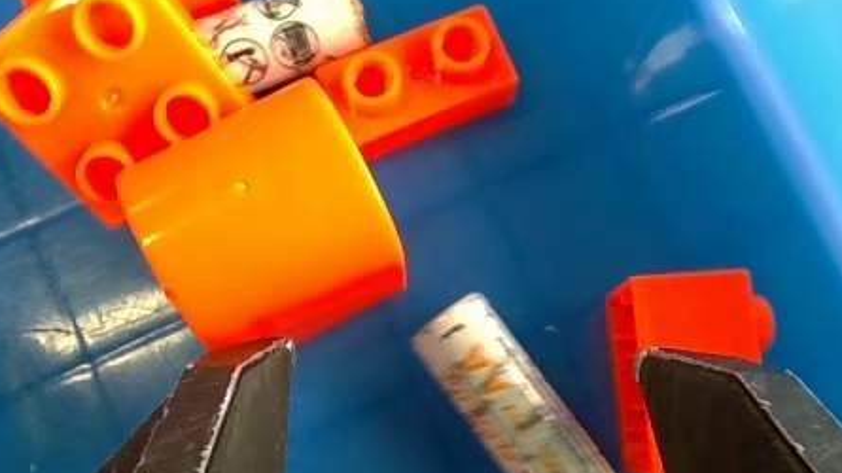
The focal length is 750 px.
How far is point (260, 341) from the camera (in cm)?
10.8
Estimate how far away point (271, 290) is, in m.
0.101
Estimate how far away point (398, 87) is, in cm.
12.1
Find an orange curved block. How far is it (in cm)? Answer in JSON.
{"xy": [265, 220], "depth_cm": 9.8}
